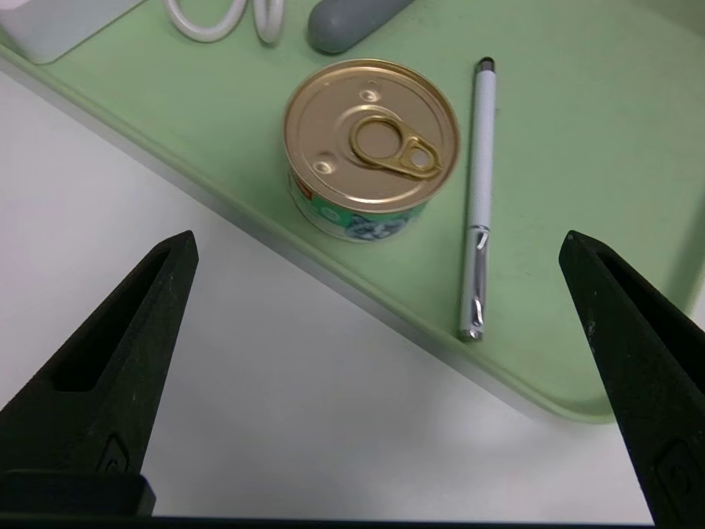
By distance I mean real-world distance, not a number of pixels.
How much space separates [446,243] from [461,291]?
0.022 meters

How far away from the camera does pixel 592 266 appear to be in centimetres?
10.5

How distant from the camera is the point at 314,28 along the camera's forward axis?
8.45 inches

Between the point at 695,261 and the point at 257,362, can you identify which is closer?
the point at 257,362

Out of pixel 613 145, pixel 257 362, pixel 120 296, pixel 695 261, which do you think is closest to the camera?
pixel 120 296

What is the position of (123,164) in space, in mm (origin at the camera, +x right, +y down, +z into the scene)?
(-100, -43, 204)

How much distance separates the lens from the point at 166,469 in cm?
16.8

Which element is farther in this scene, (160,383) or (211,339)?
(211,339)

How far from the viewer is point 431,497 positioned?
17.4 cm

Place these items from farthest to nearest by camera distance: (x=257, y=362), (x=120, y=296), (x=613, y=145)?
(x=613, y=145), (x=257, y=362), (x=120, y=296)

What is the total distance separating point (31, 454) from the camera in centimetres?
6.0

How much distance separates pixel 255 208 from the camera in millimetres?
201

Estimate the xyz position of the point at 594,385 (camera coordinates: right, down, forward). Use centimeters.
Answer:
(9.6, 4.8, 19.2)

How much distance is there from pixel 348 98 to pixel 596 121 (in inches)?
5.18

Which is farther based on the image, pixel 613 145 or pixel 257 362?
pixel 613 145

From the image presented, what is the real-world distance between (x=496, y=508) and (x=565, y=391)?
0.172ft

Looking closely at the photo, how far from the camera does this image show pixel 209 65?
22.3cm

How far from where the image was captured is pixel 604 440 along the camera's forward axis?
0.615 ft

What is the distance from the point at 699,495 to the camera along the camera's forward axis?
0.069 metres

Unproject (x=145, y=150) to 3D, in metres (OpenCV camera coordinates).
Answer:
(-0.089, -0.049, 0.202)

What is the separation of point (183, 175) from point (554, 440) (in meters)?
0.184

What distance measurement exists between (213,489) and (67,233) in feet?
0.388

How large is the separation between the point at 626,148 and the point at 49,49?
271 millimetres
